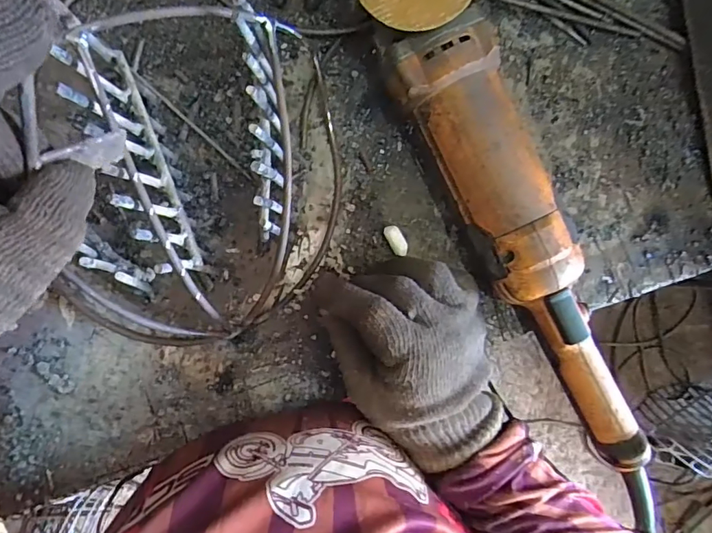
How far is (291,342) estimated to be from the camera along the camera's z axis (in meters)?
0.357

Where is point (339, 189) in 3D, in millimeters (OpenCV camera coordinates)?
(-13, -58, 363)

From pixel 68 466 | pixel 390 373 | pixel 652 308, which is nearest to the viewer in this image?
pixel 390 373

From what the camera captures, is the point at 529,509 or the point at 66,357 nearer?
the point at 529,509

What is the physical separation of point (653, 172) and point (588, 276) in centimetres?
9.4

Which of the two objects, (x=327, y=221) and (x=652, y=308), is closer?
(x=327, y=221)

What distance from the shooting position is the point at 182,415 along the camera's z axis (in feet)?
1.152

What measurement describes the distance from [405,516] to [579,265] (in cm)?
18.5

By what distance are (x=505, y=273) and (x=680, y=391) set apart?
1177 mm

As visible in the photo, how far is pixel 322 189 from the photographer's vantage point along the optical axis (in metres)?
0.367

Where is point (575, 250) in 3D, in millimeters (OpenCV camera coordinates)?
(140, -10, 306)

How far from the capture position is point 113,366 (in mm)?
350

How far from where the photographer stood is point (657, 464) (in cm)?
123.1

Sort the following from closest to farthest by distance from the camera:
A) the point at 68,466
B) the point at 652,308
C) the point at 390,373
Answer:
1. the point at 390,373
2. the point at 68,466
3. the point at 652,308

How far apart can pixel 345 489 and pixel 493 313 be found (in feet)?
0.568

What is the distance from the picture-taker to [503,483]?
0.297 metres

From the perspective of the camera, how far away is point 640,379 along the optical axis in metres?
1.224

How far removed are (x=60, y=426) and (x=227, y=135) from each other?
245 millimetres

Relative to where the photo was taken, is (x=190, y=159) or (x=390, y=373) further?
(x=190, y=159)

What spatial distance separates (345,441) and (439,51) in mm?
248

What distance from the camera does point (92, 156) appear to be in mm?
223

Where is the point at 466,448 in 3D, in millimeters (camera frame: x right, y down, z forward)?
(70, 116, 305)

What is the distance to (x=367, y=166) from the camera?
36.7cm
